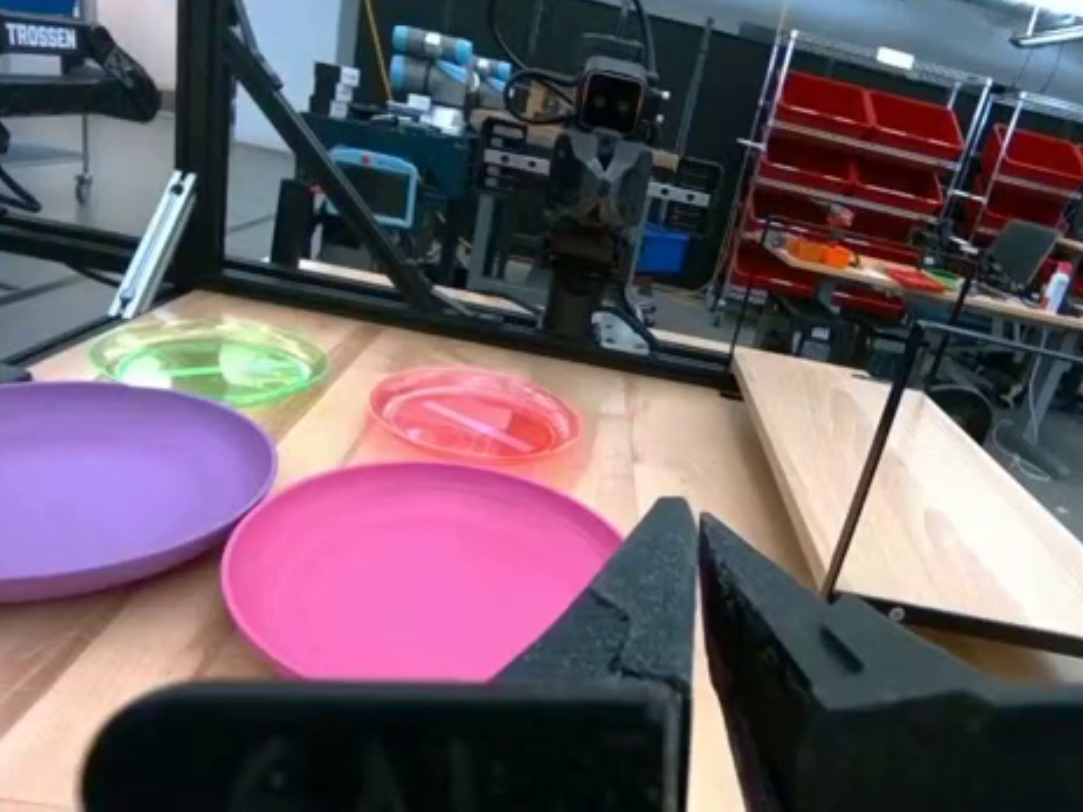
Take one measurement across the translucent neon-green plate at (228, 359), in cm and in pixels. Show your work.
True span ≈ 16.0 cm
Opposite edges: (109, 335), (320, 379)
Apparent span = √((320 - 109)² + (379 - 335)²) = 216 px
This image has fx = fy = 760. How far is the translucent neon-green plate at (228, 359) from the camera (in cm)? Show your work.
Depth = focal length × true span / apparent span = 760 × 16.0 / 216 = 56.3 cm
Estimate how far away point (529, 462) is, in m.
0.52
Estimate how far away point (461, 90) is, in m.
2.59
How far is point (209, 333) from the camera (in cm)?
60.5
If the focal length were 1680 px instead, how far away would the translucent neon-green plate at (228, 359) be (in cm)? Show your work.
Depth = focal length × true span / apparent span = 1680 × 16.0 / 216 = 124.4 cm
